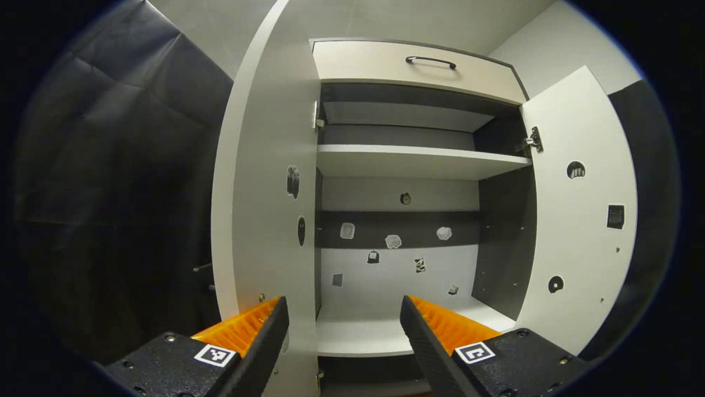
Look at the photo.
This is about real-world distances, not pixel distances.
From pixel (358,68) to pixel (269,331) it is 0.504 m.
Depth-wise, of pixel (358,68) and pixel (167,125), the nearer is pixel (358,68).
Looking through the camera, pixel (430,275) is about 0.611 m away.
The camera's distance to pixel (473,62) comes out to 0.413 m.
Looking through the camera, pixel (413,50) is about 0.413 m away.
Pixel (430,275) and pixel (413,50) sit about 0.696 m from each other.
